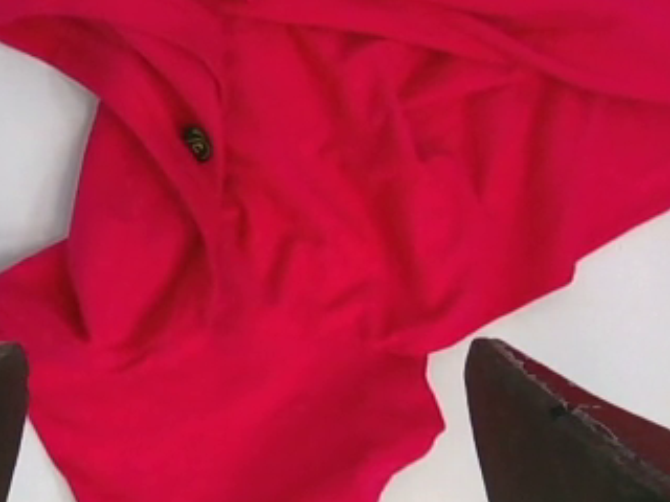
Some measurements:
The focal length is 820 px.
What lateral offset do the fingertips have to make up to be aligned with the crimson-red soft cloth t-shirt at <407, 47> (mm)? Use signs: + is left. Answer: -75
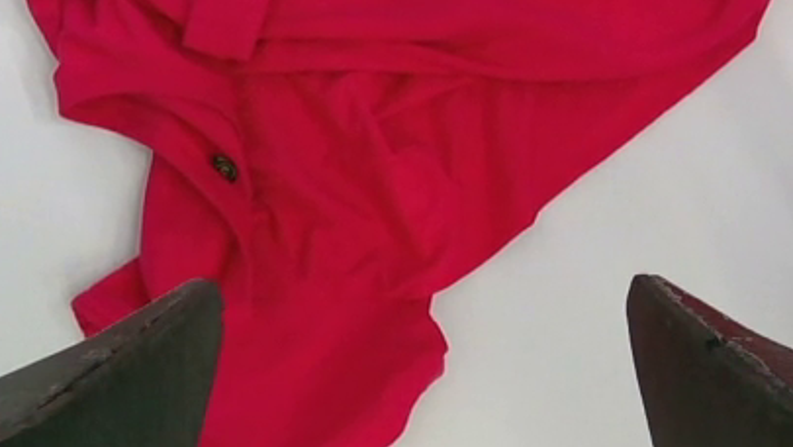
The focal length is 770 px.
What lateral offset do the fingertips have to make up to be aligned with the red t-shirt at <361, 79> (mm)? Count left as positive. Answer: 41
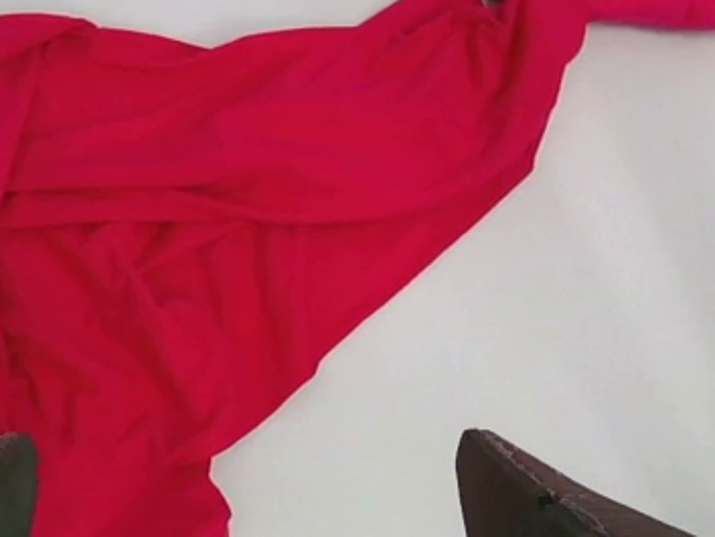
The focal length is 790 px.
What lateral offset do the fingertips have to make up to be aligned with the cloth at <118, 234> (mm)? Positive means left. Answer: 76
